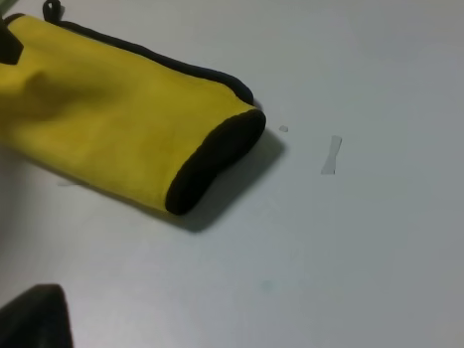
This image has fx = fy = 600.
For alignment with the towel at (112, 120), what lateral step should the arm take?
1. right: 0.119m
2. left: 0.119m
2
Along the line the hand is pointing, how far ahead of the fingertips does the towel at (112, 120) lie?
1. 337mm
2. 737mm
1
